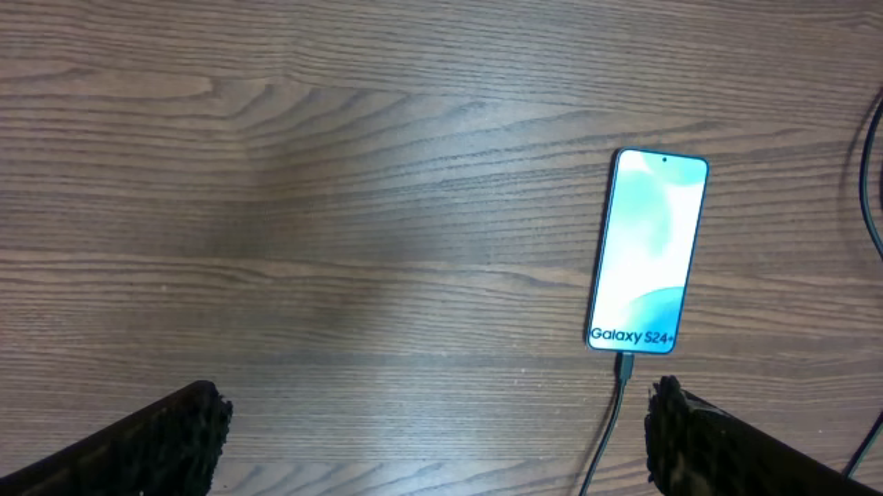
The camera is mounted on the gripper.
What is the depth value of the phone? Report lengths in cm. Answer: 33.7 centimetres
How long is the phone, measured along its longest visible side? Report lengths in cm. Answer: 15.4 centimetres
